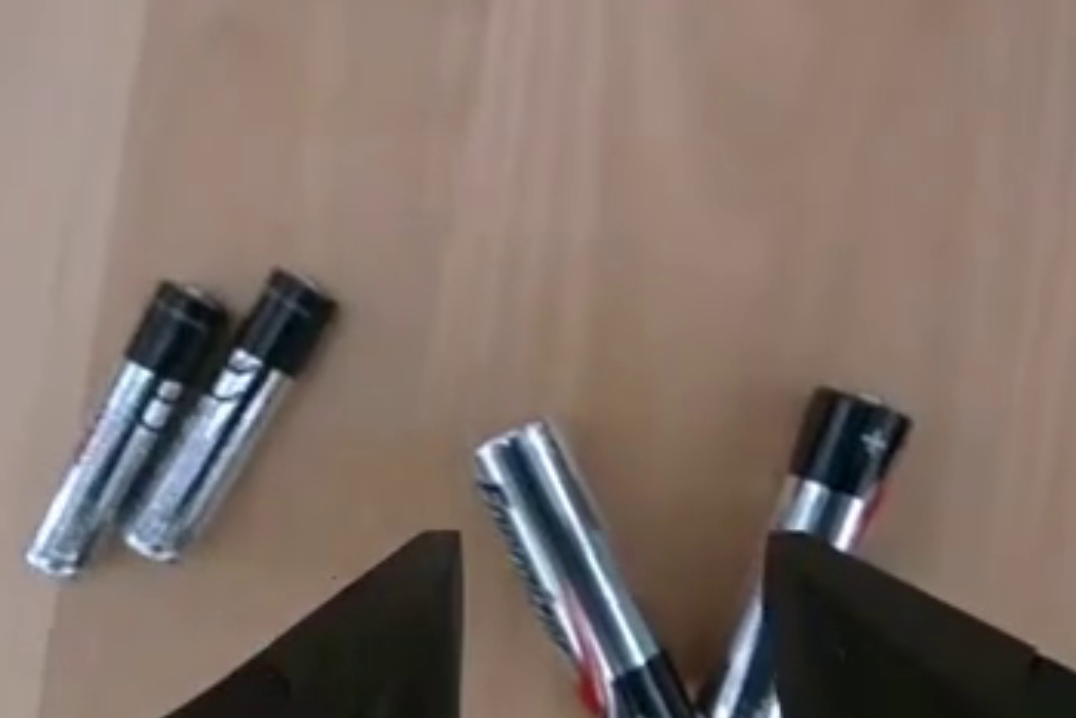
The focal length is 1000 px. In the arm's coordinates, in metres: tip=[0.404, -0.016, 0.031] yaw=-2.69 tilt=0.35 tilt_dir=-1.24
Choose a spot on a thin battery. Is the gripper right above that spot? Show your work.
Thin battery: at (282, 328)
Going straight down, the gripper lands at: (609, 545)
Error right in the picture ~ -0.043 m
Error up in the picture ~ 0.030 m
Picture right, in the arm's axes = (cos(yaw), sin(yaw)) = (cos(-2.69), sin(-2.69)) = (-0.900, -0.436)
Picture up, in the arm's axes = (-sin(yaw), cos(yaw)) = (0.436, -0.900)
Move = error right * picture right + error up * picture up = -0.043 * (-0.900, -0.436) + 0.030 * (0.436, -0.900) = (0.052, -0.008) m
Goal = tip + move = (0.404, -0.016) + (0.052, -0.008) = (0.456, -0.024) m
Distance to move = sqrt(0.052**2 + (-0.008)**2) = 0.053 m
Lined up (within 0.02 m)? 0.053 >= 0.02, so no
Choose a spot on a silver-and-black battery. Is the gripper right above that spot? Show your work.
Silver-and-black battery: at (627, 682)
Going straight down, the gripper lands at: (609, 545)
Error right in the picture ~ 0.002 m
Error up in the picture ~ -0.018 m
Picture right, in the arm's axes = (cos(yaw), sin(yaw)) = (cos(-2.69), sin(-2.69)) = (-0.900, -0.436)
Picture up, in the arm's axes = (-sin(yaw), cos(yaw)) = (0.436, -0.900)
Move = error right * picture right + error up * picture up = 0.002 * (-0.900, -0.436) + (-0.018) * (0.436, -0.900) = (-0.010, 0.015) m
Goal = tip + move = (0.404, -0.016) + (-0.010, 0.015) = (0.394, -0.001) m
Distance to move = sqrt((-0.010)**2 + 0.015**2) = 0.018 m
Lined up (within 0.02 m)? 0.018 < 0.02, so yes
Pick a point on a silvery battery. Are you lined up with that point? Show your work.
Silvery battery: at (846, 445)
Going straight down, the gripper lands at: (609, 545)
Error right in the picture ~ 0.032 m
Error up in the picture ~ 0.013 m
Picture right, in the arm's axes = (cos(yaw), sin(yaw)) = (cos(-2.69), sin(-2.69)) = (-0.900, -0.436)
Picture up, in the arm's axes = (-sin(yaw), cos(yaw)) = (0.436, -0.900)
Move = error right * picture right + error up * picture up = 0.032 * (-0.900, -0.436) + 0.013 * (0.436, -0.900) = (-0.023, -0.026) m
Goal = tip + move = (0.404, -0.016) + (-0.023, -0.026) = (0.381, -0.042) m
Distance to move = sqrt((-0.023)**2 + (-0.026)**2) = 0.035 m
Lined up (within 0.02 m)? 0.035 >= 0.02, so no
